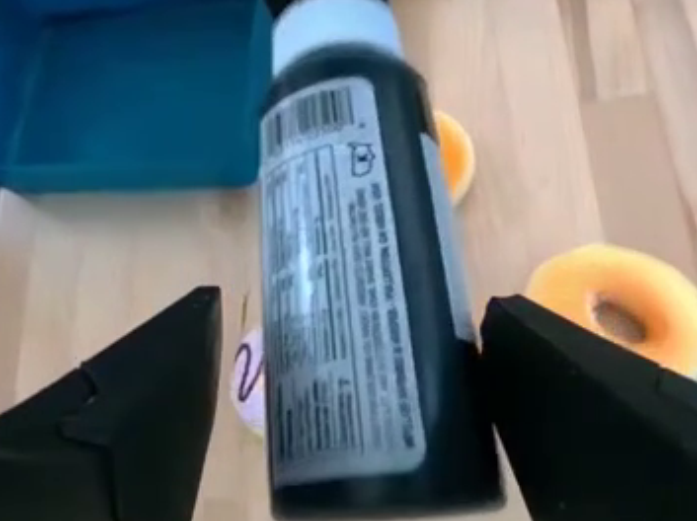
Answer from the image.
**How far away is the donut seen at column 603, row 279 from the hand's fingertips?**
300 mm

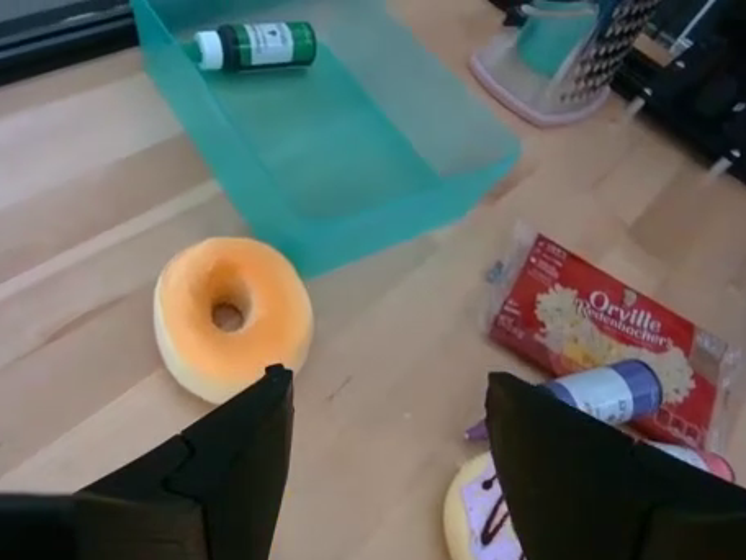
**How far away is the orange-glazed donut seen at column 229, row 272 from the hand's fingertips?**
201 mm

